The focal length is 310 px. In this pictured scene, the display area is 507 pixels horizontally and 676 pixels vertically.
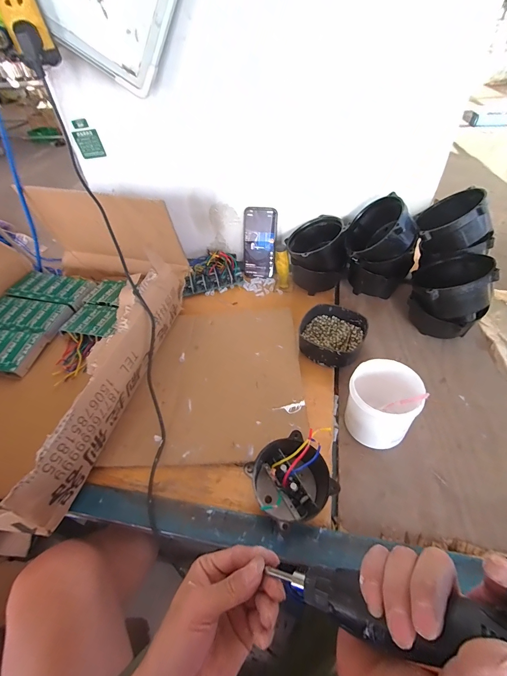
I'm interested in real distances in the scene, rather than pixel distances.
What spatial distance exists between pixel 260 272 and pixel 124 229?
1.062ft

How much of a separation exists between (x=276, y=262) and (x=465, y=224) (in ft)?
1.193

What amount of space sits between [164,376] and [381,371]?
0.377 metres

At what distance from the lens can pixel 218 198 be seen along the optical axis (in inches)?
29.18

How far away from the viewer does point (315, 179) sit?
72.1 cm

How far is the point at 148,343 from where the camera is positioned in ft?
1.774

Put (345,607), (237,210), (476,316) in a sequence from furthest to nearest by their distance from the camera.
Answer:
(237,210) > (476,316) > (345,607)

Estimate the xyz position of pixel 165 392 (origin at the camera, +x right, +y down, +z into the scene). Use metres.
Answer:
(-0.158, 0.098, 0.555)

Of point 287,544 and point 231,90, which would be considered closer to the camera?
point 287,544

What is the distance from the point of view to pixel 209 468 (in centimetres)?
46.1

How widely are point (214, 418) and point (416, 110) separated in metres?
0.713

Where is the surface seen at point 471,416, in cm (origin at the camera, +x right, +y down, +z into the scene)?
(35.2, 12.8, 49.9)

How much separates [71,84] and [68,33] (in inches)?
5.28

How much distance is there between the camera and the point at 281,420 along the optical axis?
0.494 metres

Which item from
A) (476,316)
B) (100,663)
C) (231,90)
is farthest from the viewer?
(231,90)

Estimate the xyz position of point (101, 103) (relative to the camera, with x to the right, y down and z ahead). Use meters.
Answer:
(-0.316, -0.487, 0.641)

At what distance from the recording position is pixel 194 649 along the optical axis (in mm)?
244

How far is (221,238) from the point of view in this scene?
814 mm

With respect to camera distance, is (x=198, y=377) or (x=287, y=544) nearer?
(x=287, y=544)

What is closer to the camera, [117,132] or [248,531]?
[248,531]

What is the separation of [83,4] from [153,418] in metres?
0.666

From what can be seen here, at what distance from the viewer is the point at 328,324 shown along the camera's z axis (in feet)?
2.061

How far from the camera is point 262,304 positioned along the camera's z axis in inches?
28.34
